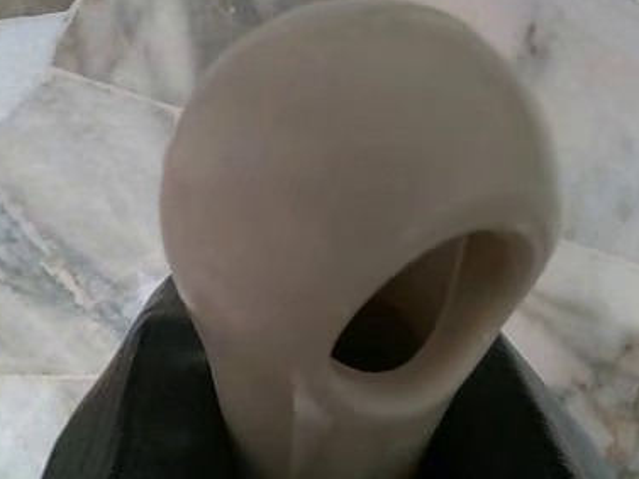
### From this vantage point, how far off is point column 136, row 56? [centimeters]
Looks like 69.7 cm.

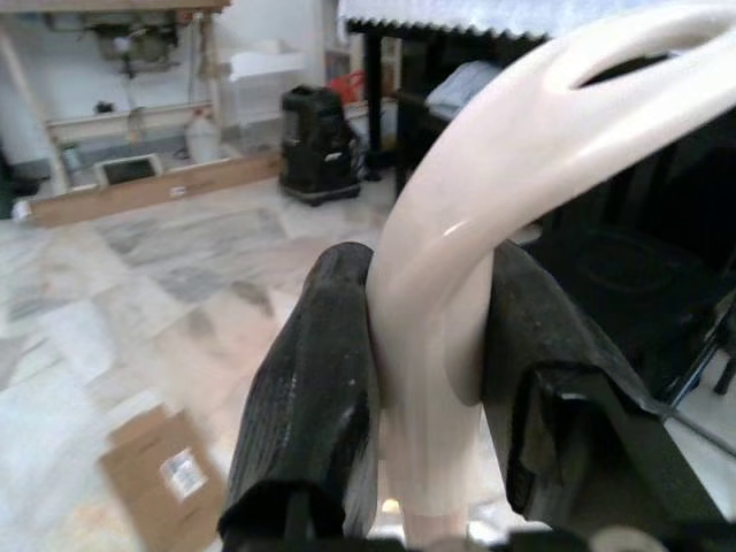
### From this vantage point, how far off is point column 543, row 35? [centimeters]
Looks like 115.7 cm.

